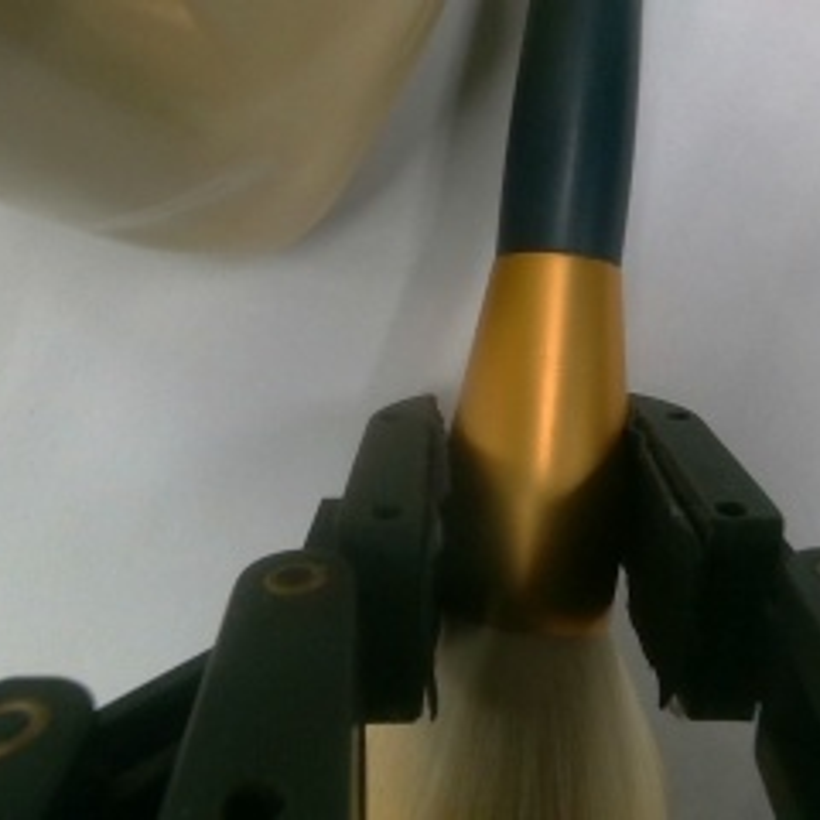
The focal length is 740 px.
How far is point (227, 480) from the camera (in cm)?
11.3
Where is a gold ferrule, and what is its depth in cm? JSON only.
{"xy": [544, 394], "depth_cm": 8.0}
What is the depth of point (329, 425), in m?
0.113
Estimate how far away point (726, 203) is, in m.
0.111
